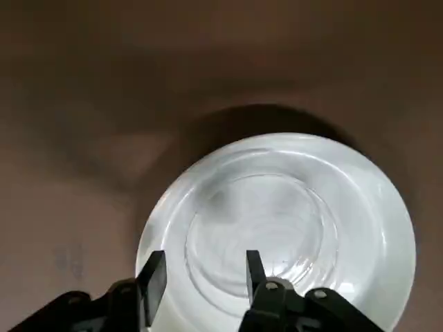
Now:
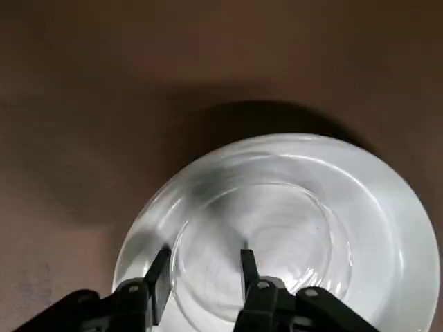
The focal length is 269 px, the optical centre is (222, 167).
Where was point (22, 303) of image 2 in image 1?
[58, 276]
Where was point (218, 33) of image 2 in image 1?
[226, 48]
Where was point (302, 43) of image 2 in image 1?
[297, 56]
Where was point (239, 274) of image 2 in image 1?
[242, 254]
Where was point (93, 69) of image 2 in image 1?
[121, 78]
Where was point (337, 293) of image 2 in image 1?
[327, 271]
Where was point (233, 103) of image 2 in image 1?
[238, 107]
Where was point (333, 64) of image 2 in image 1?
[324, 74]
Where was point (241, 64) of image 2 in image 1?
[245, 74]
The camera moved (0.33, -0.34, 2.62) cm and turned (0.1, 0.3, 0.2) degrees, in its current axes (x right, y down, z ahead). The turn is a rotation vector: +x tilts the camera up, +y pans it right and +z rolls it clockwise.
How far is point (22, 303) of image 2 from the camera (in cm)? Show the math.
Match in image 1: (58, 276)
Lens distortion: small
With the camera's turn undone = (58, 276) rotated by (-0.1, -0.3, -0.2) degrees = (56, 277)
Disparity in x = 56 − 22 = 34 px
Pixels from centre = 56 − 222 = -166 px
Depth = (focal length × move right − pixels from centre × move ahead) / disparity = (269 × 0.33 − (-166) × 2.62) / 34 = (88.77 − (-434.92)) / 34 = 523.69 / 34 = 15.4 cm
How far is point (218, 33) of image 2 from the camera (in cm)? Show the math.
Match in image 1: (226, 48)
Lens distortion: small
With the camera's turn undone = (226, 48) rotated by (-0.1, -0.3, -0.2) degrees = (224, 49)
Disparity in y = 49 − 33 = 16 px
Pixels from centre = 49 − 167 = -118 px
Depth = (focal length × move down − pixels from centre × move ahead) / disparity = (269 × (-0.34) − (-118) × 2.62) / 16 = (-91.46 − (-309.16)) / 16 = 217.7 / 16 = 13.6 cm
